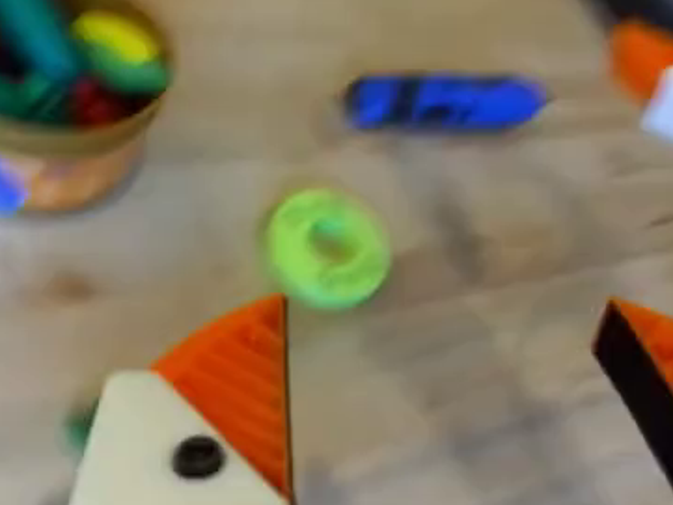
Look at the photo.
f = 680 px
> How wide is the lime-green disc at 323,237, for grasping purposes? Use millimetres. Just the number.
90
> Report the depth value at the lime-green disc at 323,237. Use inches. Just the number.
19.0
